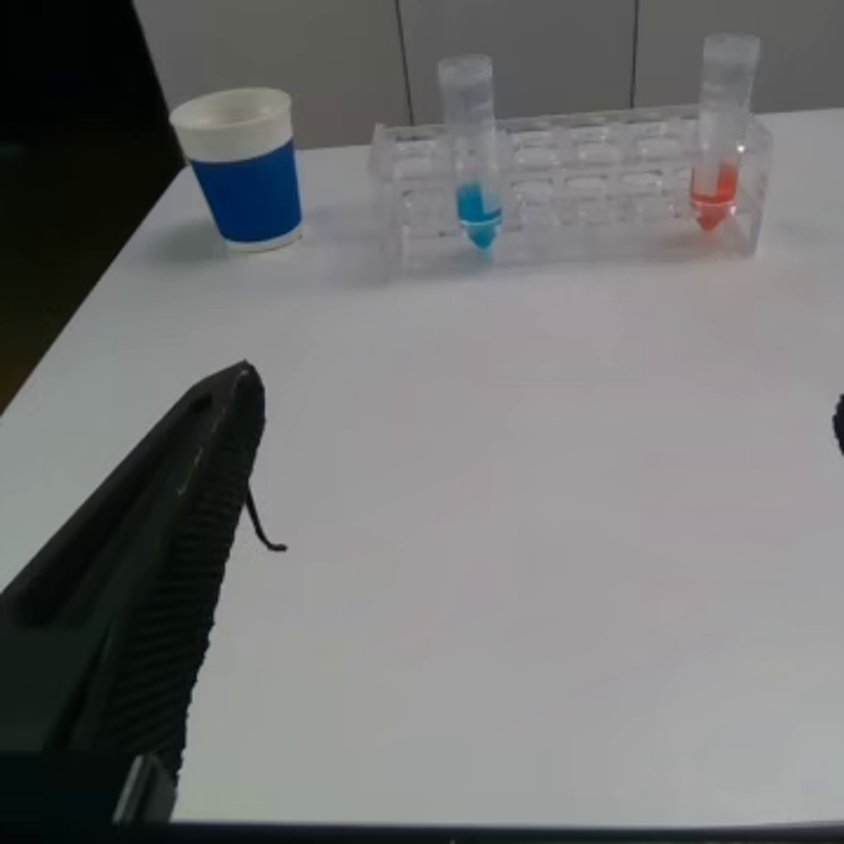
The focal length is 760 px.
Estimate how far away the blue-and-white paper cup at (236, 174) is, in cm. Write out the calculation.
Physical size ≈ 10.6 cm
Edges: (228, 92), (245, 249)
Size in pixels = √((245 − 228)² + (249 − 92)²) = 158 px
Distance from the camera = focal length × physical size / size in pixels = 760 × 10.6 / 158 = 51.0 cm
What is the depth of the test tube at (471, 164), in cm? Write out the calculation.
Physical size ≈ 11.1 cm
Edges: (464, 56), (478, 248)
Size in pixels = √((478 − 464)² + (248 − 56)²) = 193 px
Distance from the camera = focal length × physical size / size in pixels = 760 × 11.1 / 193 = 43.7 cm
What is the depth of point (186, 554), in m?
0.088
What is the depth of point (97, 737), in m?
0.067
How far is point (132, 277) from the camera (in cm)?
51.3
